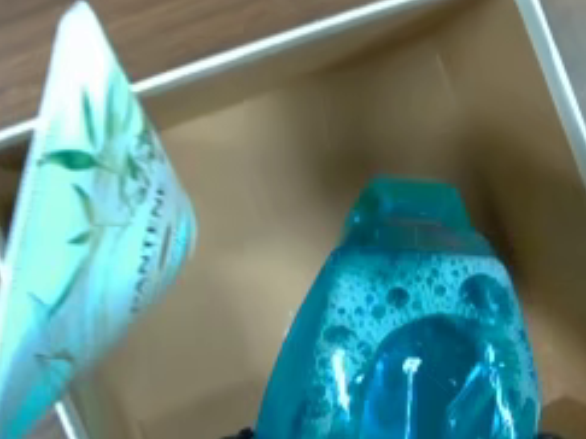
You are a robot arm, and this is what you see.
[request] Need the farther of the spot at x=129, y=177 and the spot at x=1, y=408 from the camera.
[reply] spot at x=129, y=177
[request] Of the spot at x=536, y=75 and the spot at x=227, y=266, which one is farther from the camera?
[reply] spot at x=227, y=266
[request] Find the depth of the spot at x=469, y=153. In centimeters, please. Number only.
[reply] 35.1
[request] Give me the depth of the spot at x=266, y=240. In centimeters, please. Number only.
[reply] 34.2
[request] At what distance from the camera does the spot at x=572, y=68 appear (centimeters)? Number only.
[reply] 35.8
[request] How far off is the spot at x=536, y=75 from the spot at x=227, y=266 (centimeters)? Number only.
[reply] 15.3
